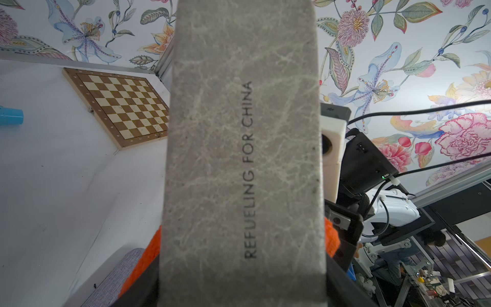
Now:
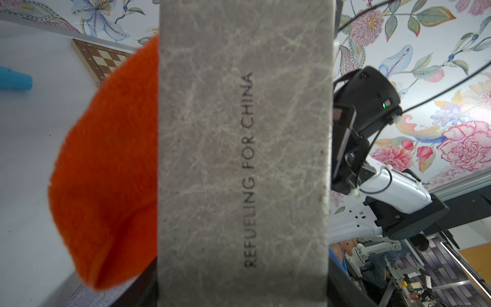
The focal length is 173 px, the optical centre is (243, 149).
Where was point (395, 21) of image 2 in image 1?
[380, 20]
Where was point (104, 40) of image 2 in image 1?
[96, 64]
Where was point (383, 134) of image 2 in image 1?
[379, 133]
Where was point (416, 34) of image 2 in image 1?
[403, 31]
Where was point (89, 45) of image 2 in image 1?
[80, 72]
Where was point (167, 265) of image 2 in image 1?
moved
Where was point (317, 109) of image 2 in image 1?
moved
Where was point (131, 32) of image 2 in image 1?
[122, 53]
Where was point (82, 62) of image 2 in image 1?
[74, 89]
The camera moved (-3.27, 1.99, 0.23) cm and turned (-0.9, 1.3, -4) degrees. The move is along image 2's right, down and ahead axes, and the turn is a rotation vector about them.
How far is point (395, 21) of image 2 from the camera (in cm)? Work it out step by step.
In image 1: (380, 20)
Lens distortion: small, but non-square pixels can throw off triangulation
Depth ≈ 53.2 cm
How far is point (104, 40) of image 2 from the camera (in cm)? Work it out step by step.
In image 1: (96, 64)
Lens distortion: small, but non-square pixels can throw off triangulation
Depth ≈ 53.1 cm
